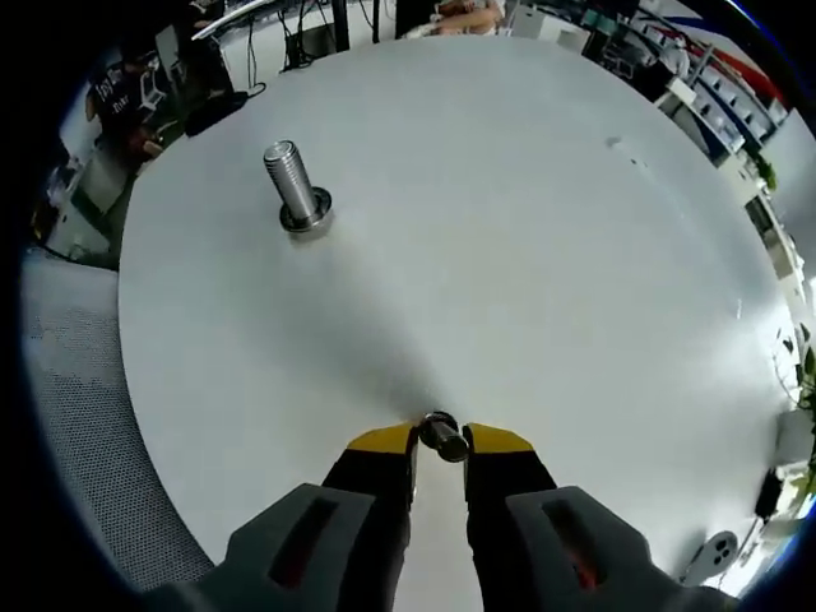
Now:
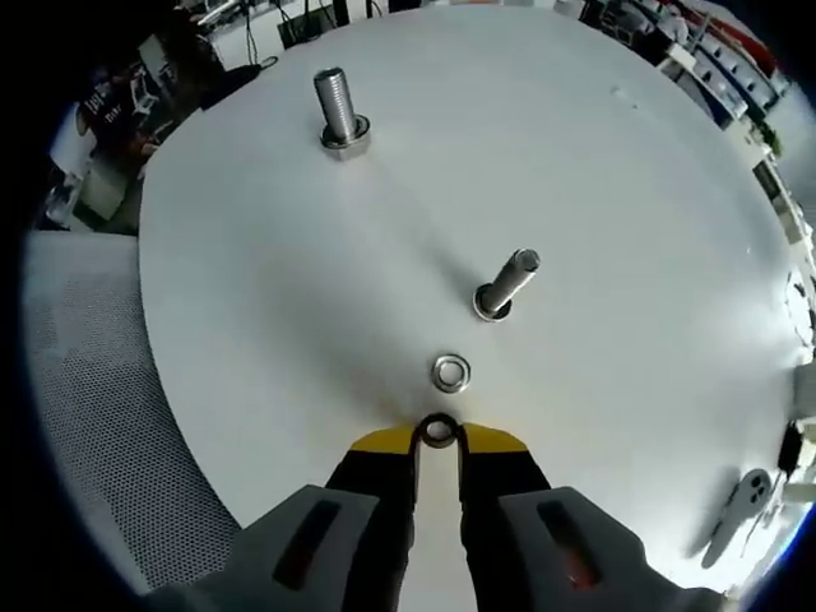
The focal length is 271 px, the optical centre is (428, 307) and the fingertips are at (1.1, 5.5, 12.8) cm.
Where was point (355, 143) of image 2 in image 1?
[315, 226]
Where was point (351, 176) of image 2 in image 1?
[312, 255]
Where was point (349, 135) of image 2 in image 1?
[310, 216]
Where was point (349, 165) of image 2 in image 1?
[311, 245]
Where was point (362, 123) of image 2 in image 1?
[324, 198]
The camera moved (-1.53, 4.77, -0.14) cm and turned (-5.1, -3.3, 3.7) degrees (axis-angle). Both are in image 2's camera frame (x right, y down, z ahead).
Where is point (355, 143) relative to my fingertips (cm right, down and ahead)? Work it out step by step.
Same point in image 1: (315, 226)
Lens distortion: too large to triangulate
Depth ≈ 14.5 cm
Right of the camera ≈ -4.7 cm
Down from the camera ≈ -10.5 cm
Offset = (right, down, depth) - fingertips = (-4.7, -10.5, 14.5) - (1.1, 5.5, 12.8) = (-5.8, -16.0, 1.7) cm
Between the fingers? no
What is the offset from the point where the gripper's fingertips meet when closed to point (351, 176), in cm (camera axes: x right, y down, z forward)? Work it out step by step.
Same point in image 1: (312, 255)
Lens distortion: too large to triangulate
Depth ≈ 15.4 cm
Right of the camera ≈ -5.0 cm
Down from the camera ≈ -8.4 cm
Offset = (right, down, depth) - fingertips = (-5.0, -8.4, 15.4) - (1.1, 5.5, 12.8) = (-6.1, -13.9, 2.6) cm
Between the fingers? no
